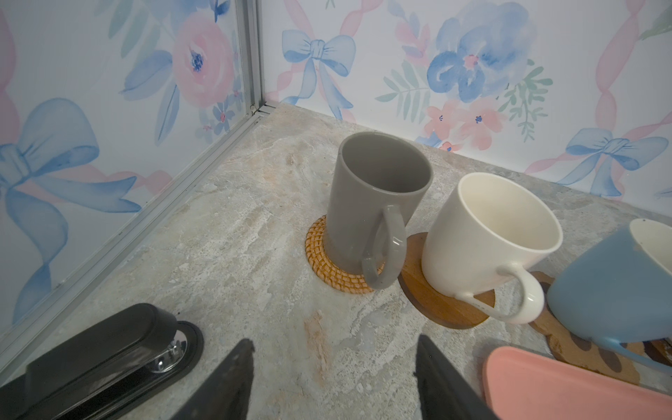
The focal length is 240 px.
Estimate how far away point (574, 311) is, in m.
0.233
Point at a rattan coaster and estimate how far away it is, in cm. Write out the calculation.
Location: (326, 269)
Edge pixels: (309, 228), (351, 293)
Size in the image = √((351 − 309)² + (293 − 228)²) = 77 px
Physical size ≈ 8.4 cm
Depth = focal length × physical size / size in the image = 240 × 8.4 / 77 = 26.2 cm
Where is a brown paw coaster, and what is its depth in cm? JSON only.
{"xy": [567, 344], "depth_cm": 23.5}
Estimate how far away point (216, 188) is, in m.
0.300
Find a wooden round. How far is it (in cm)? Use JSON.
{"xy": [435, 302], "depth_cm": 23.7}
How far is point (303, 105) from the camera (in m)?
0.501
